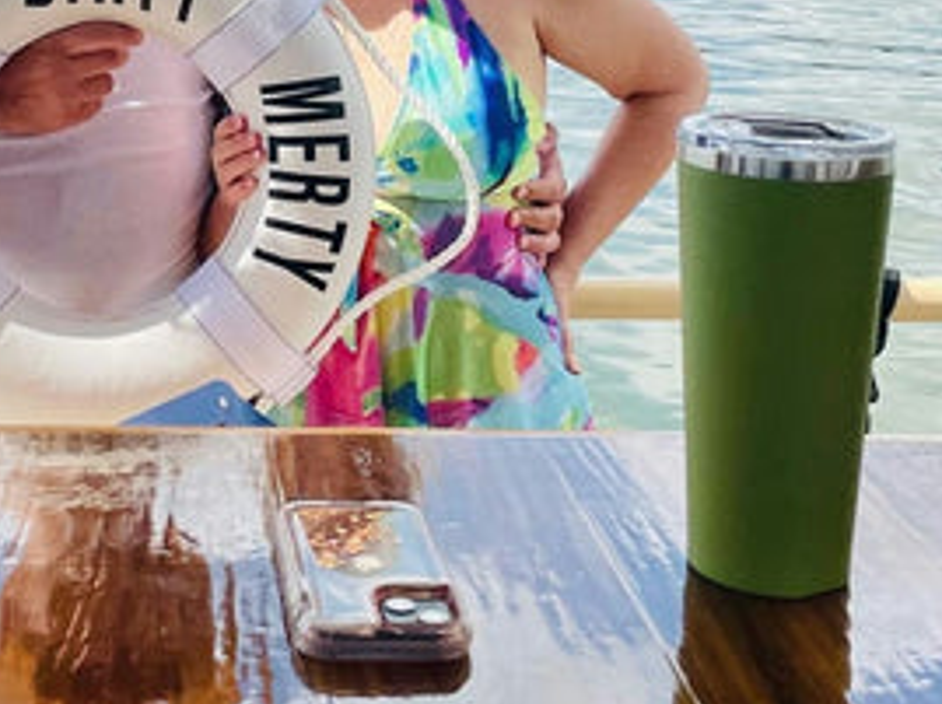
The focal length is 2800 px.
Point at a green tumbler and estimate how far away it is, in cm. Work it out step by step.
Pixel: (779, 341)
Opposite edges: (768, 593), (786, 117)
Size in pixels = sqrt((786 - 768)^2 + (593 - 117)^2) = 476 px
Real size: about 23.5 cm
Distance from the camera = focal length * real size / size in pixels = 2800 * 23.5 / 476 = 138.2 cm
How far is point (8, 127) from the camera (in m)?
2.288
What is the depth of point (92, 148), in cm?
231.3
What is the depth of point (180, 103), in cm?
234.2
